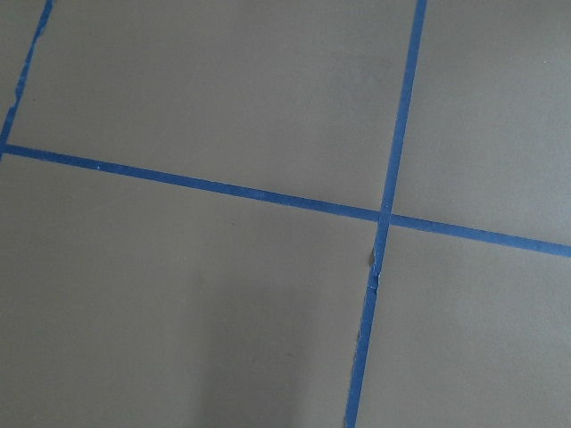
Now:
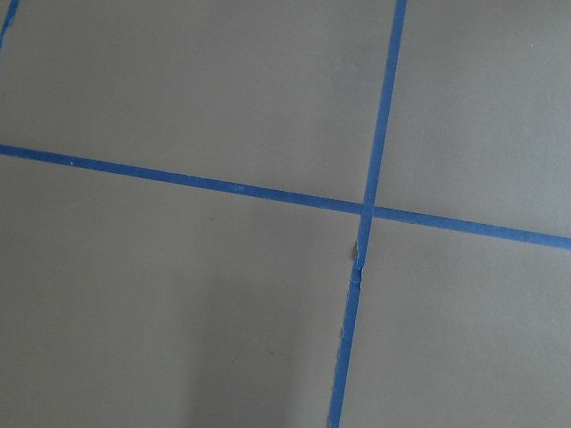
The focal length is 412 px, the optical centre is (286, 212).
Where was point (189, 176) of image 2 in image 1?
[212, 182]
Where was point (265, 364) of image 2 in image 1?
[283, 365]
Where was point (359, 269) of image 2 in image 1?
[376, 275]
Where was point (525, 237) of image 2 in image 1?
[538, 246]
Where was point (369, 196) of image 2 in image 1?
[386, 204]
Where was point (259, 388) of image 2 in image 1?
[277, 389]
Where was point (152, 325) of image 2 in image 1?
[174, 326]
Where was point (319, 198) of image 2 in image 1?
[338, 205]
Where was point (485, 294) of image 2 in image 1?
[499, 301]
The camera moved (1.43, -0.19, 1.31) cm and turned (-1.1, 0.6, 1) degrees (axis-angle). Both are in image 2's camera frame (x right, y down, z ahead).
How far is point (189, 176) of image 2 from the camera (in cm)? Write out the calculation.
Same point in image 1: (212, 182)
Lens distortion: small
Without the rotation = (212, 182) rotated by (1.1, -0.6, -1) degrees = (207, 175)
Parallax in x = 207 - 189 = 18 px
Pixels from centre = 207 - 286 = -79 px
Depth = (focal length * move right - pixels from centre * move ahead) / parallax = (412 * 1.43 - (-79) * 1.31) / 18 = (589.16 - (-103.49)) / 18 = 692.65 / 18 = 38.5 cm
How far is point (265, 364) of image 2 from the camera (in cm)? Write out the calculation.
Same point in image 1: (283, 365)
Lens distortion: small
Without the rotation = (283, 365) rotated by (1.1, -0.6, -1) degrees = (281, 356)
Parallax in x = 281 - 265 = 16 px
Pixels from centre = 281 - 286 = -5 px
Depth = (focal length * move right - pixels from centre * move ahead) / parallax = (412 * 1.43 - (-5) * 1.31) / 16 = (589.16 - (-6.55)) / 16 = 595.71 / 16 = 37.2 cm
